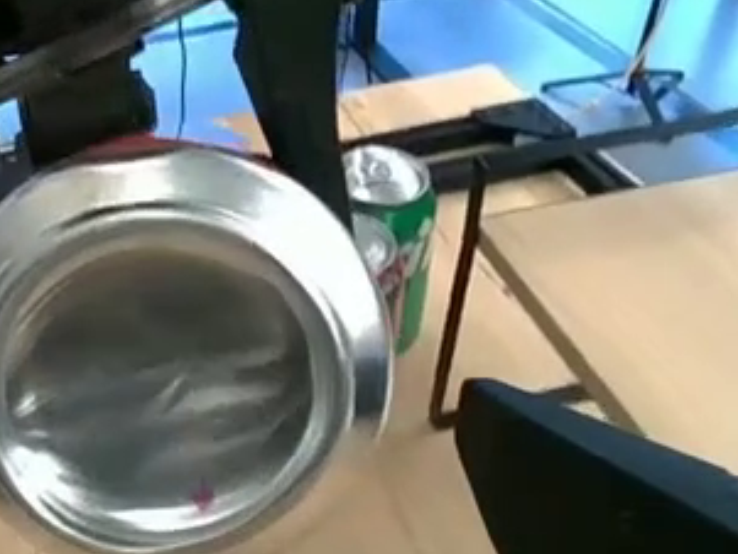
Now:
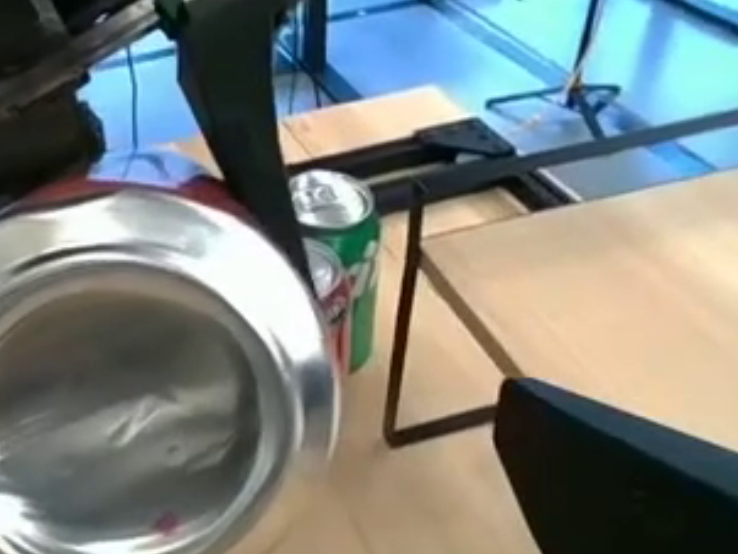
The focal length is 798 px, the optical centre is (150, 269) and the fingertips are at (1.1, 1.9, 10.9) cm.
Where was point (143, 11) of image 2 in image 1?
out of view
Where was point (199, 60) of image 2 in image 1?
[260, 30]
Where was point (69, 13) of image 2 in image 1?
out of view
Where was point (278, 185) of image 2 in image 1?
[331, 158]
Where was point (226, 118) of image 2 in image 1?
[282, 91]
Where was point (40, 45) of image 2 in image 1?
[102, 3]
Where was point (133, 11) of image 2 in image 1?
out of view
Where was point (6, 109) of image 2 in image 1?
[59, 70]
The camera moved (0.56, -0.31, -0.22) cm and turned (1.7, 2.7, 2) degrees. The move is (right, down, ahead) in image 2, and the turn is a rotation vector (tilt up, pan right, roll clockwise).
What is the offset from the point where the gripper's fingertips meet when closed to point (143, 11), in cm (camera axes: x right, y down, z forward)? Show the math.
In image 1: out of view, so can't triangulate
Depth by eye: about 18.0 cm
Right of the camera = (x - centre x) * depth / focal length = (143 - 150) * 18.0 / 798 = -0.2 cm
Down from the camera = (y - centre y) * depth / focal length = (11 - 269) * 18.0 / 798 = -5.8 cm
Offset = (right, down, depth) - fingertips = (-0.2, -5.8, 18.0) - (1.1, 1.9, 10.9) = (-1.3, -7.7, 7.1) cm
Is that point where the fingertips would close? no
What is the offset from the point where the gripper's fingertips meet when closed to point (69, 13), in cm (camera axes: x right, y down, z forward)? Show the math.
In image 1: out of view, so can't triangulate
Depth by eye: about 17.8 cm
Right of the camera = (x - centre x) * depth / focal length = (69 - 150) * 17.8 / 798 = -1.8 cm
Down from the camera = (y - centre y) * depth / focal length = (13 - 269) * 17.8 / 798 = -5.7 cm
Offset = (right, down, depth) - fingertips = (-1.8, -5.7, 17.8) - (1.1, 1.9, 10.9) = (-2.9, -7.6, 6.9) cm
Is that point where the fingertips would close? no
